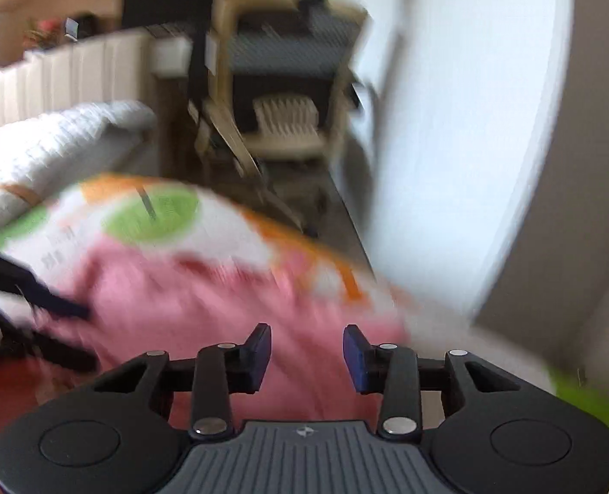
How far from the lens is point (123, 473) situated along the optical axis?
0.04 metres

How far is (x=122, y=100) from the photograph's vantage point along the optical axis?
46.54 inches

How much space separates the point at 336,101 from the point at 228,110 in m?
0.37

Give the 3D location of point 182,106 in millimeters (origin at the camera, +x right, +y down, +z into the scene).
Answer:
(-641, -745, 1486)

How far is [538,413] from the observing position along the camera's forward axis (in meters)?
0.05

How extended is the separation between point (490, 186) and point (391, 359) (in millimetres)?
535

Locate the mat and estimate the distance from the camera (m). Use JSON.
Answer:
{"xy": [150, 214], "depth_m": 0.387}

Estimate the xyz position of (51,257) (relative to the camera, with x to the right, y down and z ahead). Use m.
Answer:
(-0.322, 0.011, 0.313)

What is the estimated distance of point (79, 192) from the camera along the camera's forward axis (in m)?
0.52

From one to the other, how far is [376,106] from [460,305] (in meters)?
0.81

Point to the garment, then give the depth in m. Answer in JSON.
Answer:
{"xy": [198, 305], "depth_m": 0.204}

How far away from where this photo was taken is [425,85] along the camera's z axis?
2.334 ft

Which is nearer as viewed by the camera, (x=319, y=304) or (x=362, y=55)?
(x=319, y=304)

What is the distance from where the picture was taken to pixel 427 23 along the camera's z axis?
0.64 metres

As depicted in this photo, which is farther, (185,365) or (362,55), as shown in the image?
(362,55)

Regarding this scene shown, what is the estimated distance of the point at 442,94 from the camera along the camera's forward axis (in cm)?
63.2

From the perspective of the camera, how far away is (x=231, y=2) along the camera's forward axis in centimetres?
63.8

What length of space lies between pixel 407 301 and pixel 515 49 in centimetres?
46.8

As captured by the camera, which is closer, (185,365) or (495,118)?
(185,365)

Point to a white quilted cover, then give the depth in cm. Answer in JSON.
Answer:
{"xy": [42, 146], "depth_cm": 72.8}
